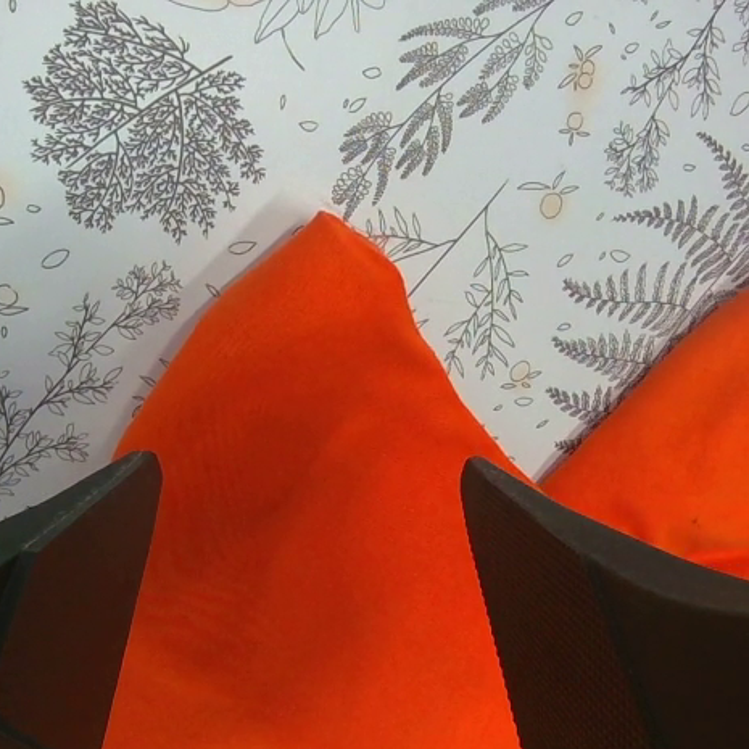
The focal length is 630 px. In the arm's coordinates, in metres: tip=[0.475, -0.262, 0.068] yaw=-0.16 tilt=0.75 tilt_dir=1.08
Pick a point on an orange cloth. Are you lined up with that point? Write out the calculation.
Orange cloth: at (311, 635)
Where the gripper would land, going straight down: (268, 431)
Gap right in the image: about 0.013 m
Gap up in the image: about -0.067 m
Image right, in the arm's axes = (cos(yaw), sin(yaw)) = (cos(-0.16), sin(-0.16)) = (0.987, -0.159)
Image up, in the arm's axes = (-sin(yaw), cos(yaw)) = (0.159, 0.987)
Move = gap right * image right + gap up * image up = 0.013 * (0.987, -0.159) + (-0.067) * (0.159, 0.987) = (0.002, -0.068) m
Target = tip + move = (0.475, -0.262) + (0.002, -0.068) = (0.477, -0.330) m
Distance to move = sqrt(0.002^2 + (-0.068)^2) = 0.068 m
Lined up (within 0.02 m)? 0.068 >= 0.02, so no
